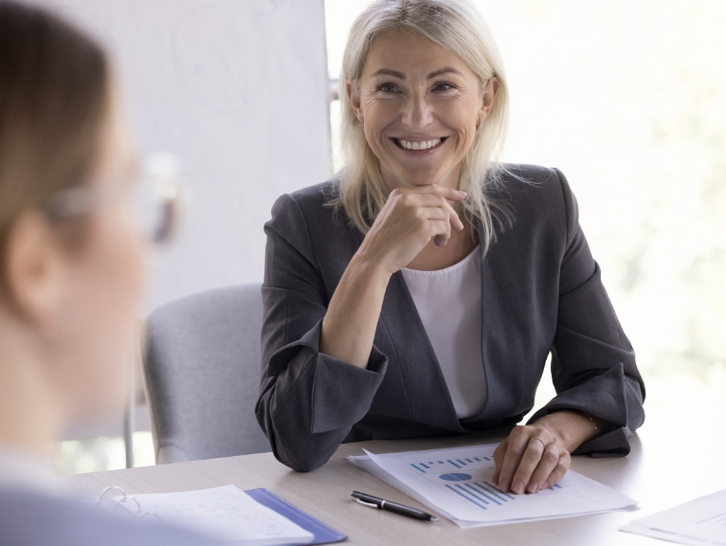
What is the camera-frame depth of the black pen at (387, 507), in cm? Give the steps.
Edge pixels: (351, 495), (432, 519)
Actual span across the line of sight: about 7.9 cm
Apparent span = sqrt((432 - 351)^2 + (519 - 495)^2) = 84 px
Focal length: about 1720 px
Depth = focal length * actual span / apparent span = 1720 * 7.9 / 84 = 161.8 cm
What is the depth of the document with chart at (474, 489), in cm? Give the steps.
Edge pixels: (348, 458), (635, 507)
Actual span across the line of sight: about 28.1 cm
Apparent span = sqrt((635 - 348)^2 + (507 - 458)^2) = 291 px
Depth = focal length * actual span / apparent span = 1720 * 28.1 / 291 = 166.1 cm
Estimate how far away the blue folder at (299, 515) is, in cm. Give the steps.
Edge pixels: (244, 491), (334, 543)
Actual span across the line of sight: about 9.7 cm
Apparent span = sqrt((334 - 244)^2 + (543 - 491)^2) = 104 px
Depth = focal length * actual span / apparent span = 1720 * 9.7 / 104 = 160.4 cm
